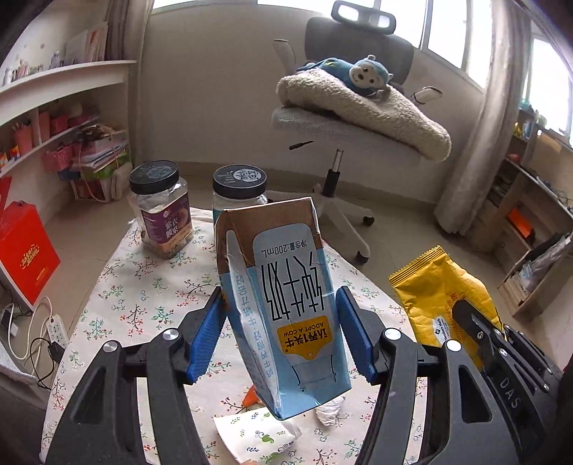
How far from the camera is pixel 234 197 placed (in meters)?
0.340

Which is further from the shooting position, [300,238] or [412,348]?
[300,238]

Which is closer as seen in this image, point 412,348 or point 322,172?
point 412,348

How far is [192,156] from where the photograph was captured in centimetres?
116.9

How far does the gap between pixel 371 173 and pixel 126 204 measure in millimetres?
1416

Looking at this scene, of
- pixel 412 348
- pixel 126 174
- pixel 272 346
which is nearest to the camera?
pixel 412 348

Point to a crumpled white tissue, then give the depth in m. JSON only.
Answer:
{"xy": [331, 408], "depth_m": 0.213}

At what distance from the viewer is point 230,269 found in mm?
101

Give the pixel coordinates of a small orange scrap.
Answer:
(251, 395)

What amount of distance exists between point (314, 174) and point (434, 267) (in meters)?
1.184

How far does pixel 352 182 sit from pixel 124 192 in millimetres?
1361

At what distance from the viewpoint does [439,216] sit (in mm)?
1201

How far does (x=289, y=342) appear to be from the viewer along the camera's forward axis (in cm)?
10.3

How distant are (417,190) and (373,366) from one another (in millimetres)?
1577

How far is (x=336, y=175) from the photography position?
858 mm

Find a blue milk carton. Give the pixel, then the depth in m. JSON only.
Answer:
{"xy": [283, 304], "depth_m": 0.105}

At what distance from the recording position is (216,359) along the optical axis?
26.9 centimetres

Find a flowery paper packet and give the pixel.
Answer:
(258, 435)

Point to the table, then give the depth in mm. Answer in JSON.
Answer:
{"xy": [143, 286], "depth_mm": 335}

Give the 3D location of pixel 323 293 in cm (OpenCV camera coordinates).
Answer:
(2.2, 2.9, 11.0)

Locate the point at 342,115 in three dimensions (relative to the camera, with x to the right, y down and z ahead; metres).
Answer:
(0.164, -0.333, 0.524)

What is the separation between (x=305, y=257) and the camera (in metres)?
0.111
